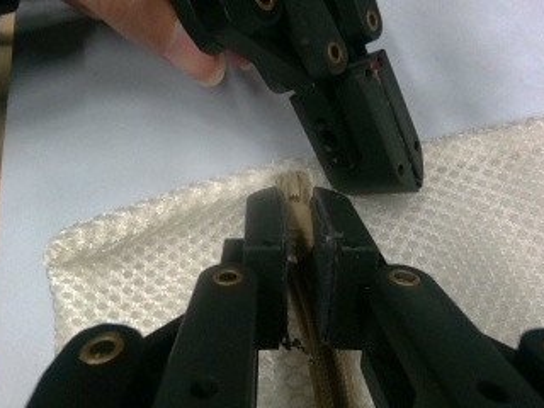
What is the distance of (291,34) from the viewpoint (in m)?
0.083

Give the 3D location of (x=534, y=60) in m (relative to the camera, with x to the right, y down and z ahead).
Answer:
(0.101, -0.055, 0.145)

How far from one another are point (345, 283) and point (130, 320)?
0.056 meters

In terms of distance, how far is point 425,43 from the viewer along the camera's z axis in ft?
0.501

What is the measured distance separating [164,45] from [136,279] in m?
0.067

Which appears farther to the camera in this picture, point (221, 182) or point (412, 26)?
point (412, 26)

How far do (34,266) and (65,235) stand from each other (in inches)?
0.92

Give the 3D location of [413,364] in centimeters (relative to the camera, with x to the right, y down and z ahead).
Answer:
(2.0, 2.3, 5.3)

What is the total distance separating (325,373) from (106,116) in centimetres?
12.8

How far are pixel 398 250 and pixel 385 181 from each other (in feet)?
0.071

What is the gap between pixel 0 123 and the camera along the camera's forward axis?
0.515 feet

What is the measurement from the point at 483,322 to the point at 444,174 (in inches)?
1.87

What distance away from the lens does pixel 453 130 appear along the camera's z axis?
0.133 meters

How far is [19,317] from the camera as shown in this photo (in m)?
0.117

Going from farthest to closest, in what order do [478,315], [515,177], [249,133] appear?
[249,133], [515,177], [478,315]

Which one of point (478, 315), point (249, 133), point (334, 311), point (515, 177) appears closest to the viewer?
point (334, 311)

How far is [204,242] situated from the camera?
0.109 metres

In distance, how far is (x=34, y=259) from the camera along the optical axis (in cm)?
12.5

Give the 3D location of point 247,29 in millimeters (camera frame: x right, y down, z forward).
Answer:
(-5, -38, 80)

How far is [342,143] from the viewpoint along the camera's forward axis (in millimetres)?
98

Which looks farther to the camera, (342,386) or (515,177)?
(515,177)

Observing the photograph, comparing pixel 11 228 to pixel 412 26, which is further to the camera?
pixel 412 26

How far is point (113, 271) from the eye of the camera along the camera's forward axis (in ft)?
0.362
